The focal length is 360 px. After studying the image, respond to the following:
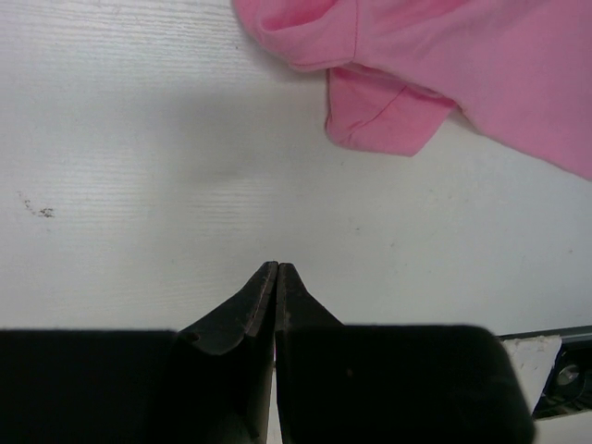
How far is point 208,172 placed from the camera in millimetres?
239

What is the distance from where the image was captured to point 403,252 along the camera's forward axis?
30.0cm

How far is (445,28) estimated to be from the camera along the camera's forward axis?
23.3 cm

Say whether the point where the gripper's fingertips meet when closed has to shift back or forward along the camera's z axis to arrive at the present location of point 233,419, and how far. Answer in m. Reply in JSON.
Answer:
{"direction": "back", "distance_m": 0.091}

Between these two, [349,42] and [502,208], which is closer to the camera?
[349,42]

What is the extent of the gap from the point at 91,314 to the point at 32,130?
0.128 meters

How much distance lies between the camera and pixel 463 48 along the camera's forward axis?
0.242 metres

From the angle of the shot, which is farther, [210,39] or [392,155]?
[392,155]

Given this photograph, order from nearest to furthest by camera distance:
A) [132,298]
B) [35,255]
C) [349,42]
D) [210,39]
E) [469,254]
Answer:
[349,42] → [210,39] → [35,255] → [132,298] → [469,254]

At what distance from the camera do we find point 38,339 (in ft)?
0.110

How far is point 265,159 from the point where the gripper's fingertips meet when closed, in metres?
0.115

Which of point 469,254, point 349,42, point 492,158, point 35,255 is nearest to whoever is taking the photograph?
point 349,42

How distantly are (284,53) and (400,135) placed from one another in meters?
0.104

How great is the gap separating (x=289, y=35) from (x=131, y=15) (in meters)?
0.091

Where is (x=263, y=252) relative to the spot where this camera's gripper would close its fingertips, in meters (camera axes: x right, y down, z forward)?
(-0.016, 0.002, 0.121)

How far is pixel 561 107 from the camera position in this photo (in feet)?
0.918

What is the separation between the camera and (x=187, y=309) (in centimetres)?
27.4

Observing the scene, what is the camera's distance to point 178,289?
0.872ft

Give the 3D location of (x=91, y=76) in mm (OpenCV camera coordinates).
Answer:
(-115, -87, 204)

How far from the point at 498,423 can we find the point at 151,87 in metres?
0.232

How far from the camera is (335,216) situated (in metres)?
0.273

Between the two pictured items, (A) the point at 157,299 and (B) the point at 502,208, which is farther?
(B) the point at 502,208

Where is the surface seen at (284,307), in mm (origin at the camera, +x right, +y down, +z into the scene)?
(-2, 21, 94)

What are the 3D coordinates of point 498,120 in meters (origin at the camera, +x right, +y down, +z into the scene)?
(0.156, -0.081, 0.271)

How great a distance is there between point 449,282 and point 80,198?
0.299 metres

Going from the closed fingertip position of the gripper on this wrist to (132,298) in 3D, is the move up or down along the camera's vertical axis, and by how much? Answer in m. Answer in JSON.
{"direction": "down", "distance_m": 0.034}

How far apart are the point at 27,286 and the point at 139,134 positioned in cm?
12.9
